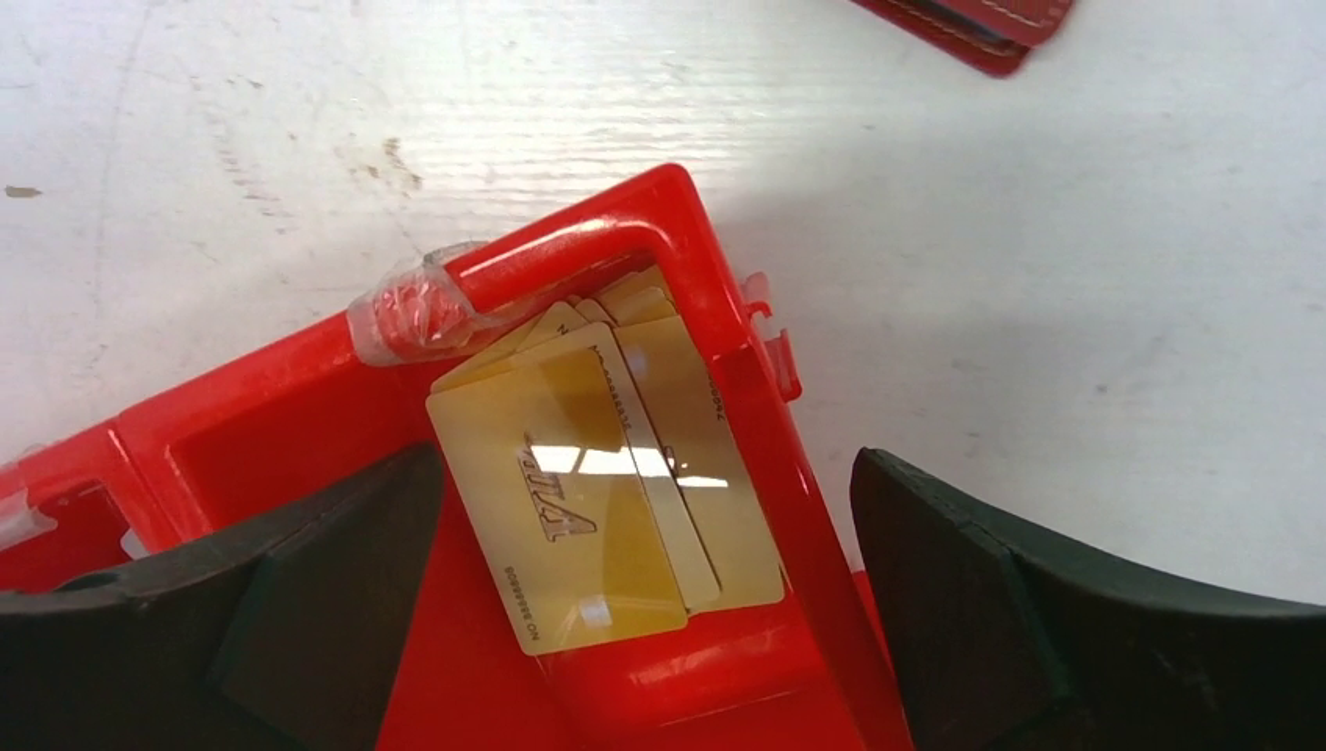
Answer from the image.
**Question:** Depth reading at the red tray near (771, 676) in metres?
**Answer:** 0.20

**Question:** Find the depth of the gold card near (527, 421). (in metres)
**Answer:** 0.15

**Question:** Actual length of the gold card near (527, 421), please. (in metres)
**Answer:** 0.07

